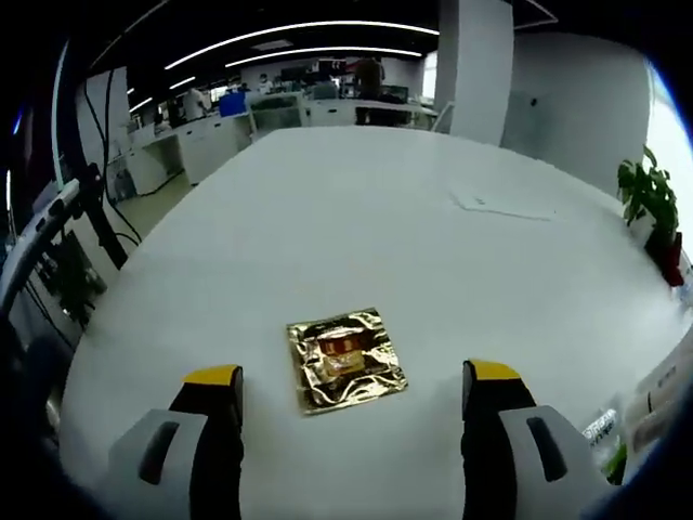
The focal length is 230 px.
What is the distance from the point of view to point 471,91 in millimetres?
1736

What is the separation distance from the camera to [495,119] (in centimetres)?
192.8

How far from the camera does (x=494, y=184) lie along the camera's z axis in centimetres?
36.3

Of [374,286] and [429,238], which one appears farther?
[429,238]

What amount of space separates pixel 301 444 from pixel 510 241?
0.936 feet

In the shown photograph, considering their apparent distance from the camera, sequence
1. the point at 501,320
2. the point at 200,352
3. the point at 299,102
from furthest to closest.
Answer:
the point at 299,102 → the point at 501,320 → the point at 200,352

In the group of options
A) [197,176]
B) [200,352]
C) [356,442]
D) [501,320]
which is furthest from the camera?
[197,176]

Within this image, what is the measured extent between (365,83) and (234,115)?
230.2 centimetres

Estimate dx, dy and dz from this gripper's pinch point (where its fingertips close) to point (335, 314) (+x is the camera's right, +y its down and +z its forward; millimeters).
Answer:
(-9, -11, 34)

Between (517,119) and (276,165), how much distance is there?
3414mm

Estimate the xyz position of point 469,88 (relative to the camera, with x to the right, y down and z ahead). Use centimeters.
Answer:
(127.8, -185.2, 171.5)

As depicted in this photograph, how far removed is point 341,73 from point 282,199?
191.53 inches

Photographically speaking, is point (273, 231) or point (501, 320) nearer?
point (501, 320)

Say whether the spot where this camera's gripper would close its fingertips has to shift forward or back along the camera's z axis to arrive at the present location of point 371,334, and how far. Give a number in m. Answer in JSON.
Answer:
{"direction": "forward", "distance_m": 0.022}

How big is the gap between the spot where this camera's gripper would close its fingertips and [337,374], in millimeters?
19

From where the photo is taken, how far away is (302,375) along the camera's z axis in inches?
4.88

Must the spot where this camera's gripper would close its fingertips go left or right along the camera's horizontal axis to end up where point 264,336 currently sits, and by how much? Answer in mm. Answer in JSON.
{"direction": "left", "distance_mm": 57}

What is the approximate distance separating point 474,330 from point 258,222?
0.24 meters

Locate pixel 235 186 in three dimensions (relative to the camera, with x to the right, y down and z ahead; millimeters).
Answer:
(-191, -120, 331)

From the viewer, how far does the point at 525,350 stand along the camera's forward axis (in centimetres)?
12.7

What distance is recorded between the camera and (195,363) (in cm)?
12.1

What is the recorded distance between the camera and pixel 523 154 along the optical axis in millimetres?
2192

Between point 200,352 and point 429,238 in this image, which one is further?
point 429,238

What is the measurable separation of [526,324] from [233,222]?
323 mm

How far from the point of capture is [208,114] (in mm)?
2929

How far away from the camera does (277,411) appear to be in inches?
4.16

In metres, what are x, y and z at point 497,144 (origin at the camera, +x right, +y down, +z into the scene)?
(1.800, -1.414, 2.140)
